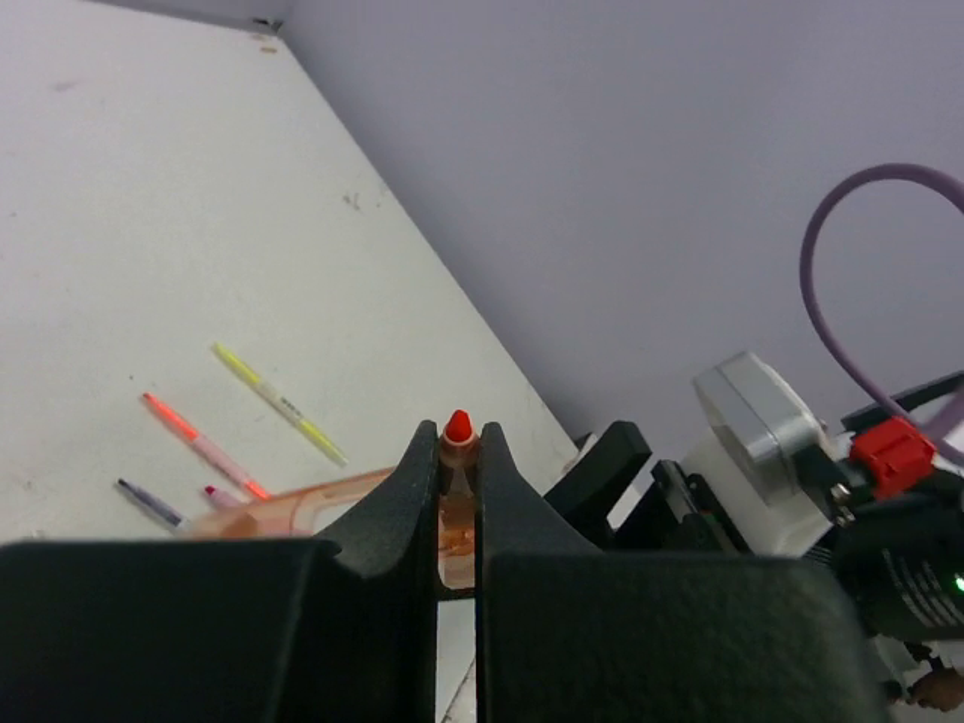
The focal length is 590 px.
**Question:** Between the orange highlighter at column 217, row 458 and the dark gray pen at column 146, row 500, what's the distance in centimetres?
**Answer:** 5.7cm.

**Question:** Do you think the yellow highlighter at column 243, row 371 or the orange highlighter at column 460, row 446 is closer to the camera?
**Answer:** The orange highlighter.

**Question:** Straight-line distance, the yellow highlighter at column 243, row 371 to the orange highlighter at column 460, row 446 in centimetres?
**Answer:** 38.4cm.

